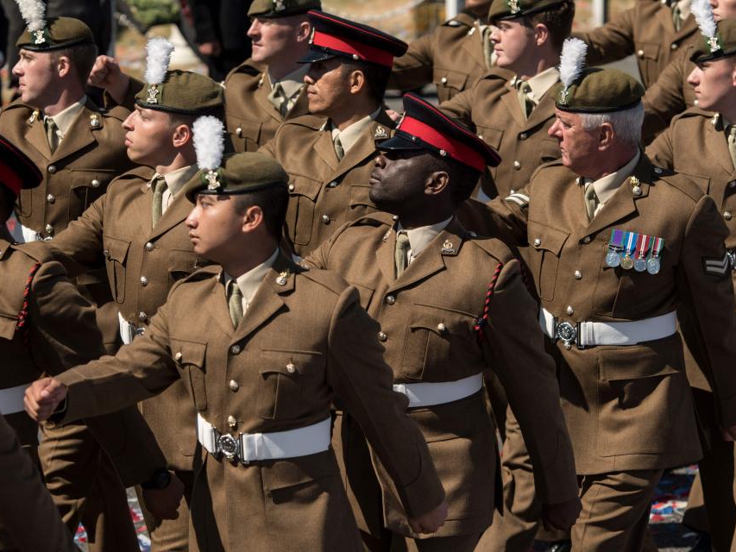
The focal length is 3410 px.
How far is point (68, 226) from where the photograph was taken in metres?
13.6

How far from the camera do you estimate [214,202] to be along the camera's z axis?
1001 cm

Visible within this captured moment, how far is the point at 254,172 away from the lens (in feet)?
33.0

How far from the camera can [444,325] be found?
36.9 ft

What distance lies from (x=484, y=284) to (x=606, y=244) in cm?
148

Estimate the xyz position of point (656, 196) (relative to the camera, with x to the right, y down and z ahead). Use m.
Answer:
(1.06, -0.29, 12.48)

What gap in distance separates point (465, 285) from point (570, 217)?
1.63 metres

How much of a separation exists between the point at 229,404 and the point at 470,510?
1737 millimetres

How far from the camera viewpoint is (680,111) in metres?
16.7

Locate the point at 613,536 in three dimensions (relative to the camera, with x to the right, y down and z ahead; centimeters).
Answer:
(90, 96, 1256)

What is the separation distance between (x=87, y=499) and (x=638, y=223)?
2.50 meters

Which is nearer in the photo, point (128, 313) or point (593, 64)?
point (128, 313)

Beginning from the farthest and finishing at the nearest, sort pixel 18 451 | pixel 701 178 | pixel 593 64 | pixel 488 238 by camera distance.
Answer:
pixel 593 64 > pixel 701 178 > pixel 488 238 > pixel 18 451

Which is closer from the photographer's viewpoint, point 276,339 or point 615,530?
point 276,339

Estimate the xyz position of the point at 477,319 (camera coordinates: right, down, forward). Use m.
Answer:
(0.36, 0.14, 11.18)

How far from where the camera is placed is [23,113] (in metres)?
15.5

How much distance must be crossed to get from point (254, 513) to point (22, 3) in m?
5.71

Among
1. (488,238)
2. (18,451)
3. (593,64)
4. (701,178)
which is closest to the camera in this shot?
(18,451)

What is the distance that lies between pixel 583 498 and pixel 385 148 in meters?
2.03

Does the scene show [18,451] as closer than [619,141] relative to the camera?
Yes

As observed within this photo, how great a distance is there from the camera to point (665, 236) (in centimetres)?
1237

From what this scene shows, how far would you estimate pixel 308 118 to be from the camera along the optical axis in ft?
47.8

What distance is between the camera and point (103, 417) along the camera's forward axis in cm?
1110
